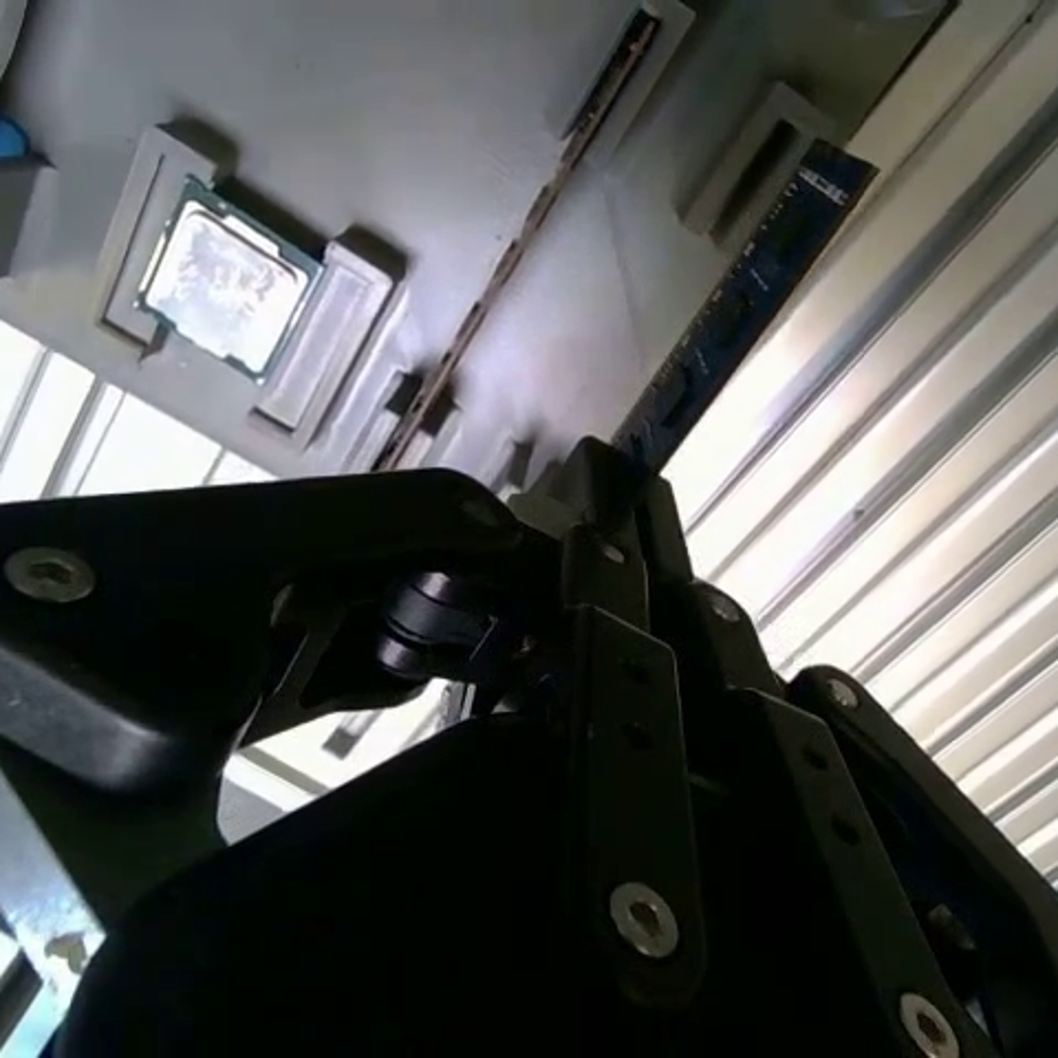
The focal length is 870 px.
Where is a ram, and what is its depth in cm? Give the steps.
Location: (748, 274)
Endpoints: (639, 463), (845, 155)
Apparent span = sqrt((845 - 639)**2 + (463 - 155)**2) = 371 px
True span ~ 5.7 cm
Distance from the camera = focal length * true span / apparent span = 870 * 5.7 / 371 = 13.4 cm
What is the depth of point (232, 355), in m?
0.221
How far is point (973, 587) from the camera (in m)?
0.261
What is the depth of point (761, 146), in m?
0.195
